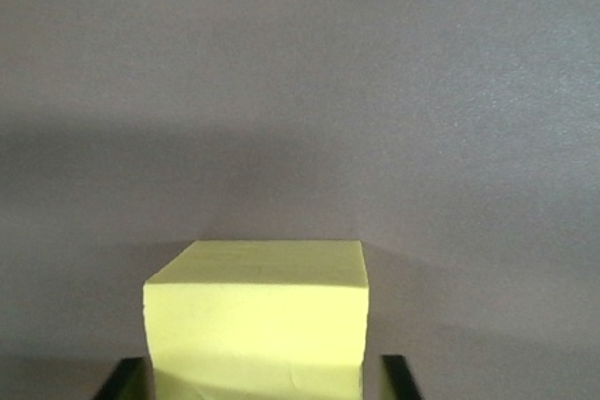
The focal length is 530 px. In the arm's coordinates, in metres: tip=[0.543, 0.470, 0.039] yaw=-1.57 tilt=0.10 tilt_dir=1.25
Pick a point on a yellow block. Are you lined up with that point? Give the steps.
Yellow block: at (257, 318)
Going straight down, the gripper lands at: (263, 375)
Error right in the image ≈ 0.003 m
Error up in the image ≈ 0.027 m
Image right, in the arm's axes = (cos(yaw), sin(yaw)) = (cos(-1.57), sin(-1.57)) = (0.001, -1.000)
Image up, in the arm's axes = (-sin(yaw), cos(yaw)) = (1.000, 0.001)
Move = error right × image right + error up × image up = 0.003 × (0.001, -1.000) + 0.027 × (1.000, 0.001) = (0.027, -0.003) m
New position = tip + move = (0.543, 0.470) + (0.027, -0.003) = (0.570, 0.467) m
Length of the move = √(0.027² + (-0.003)²) = 0.027 m
Lined up (within 0.02 m)? 0.027 ≥ 0.02, so no
